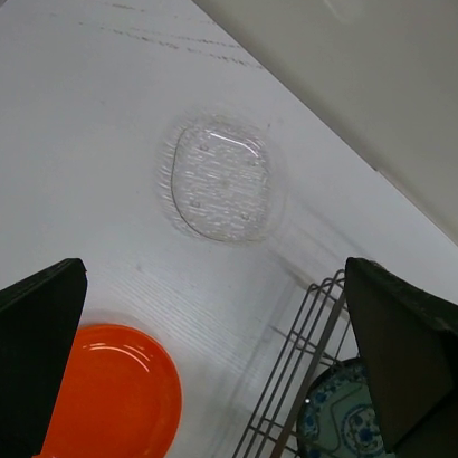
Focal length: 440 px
**Is the target, the rack near (318, 339), left or right of where the fingers are?
(1) left
(2) right**
2

**How much do the fingers need to go left or right to get in line with the teal plate near (341, 447)?
(1) right by 12.2 cm
(2) left by 12.2 cm**
1

**How far must the jaws travel forward to reach the level of the teal plate near (341, 447)?
(1) 1.7 cm
(2) 3.1 cm**
1

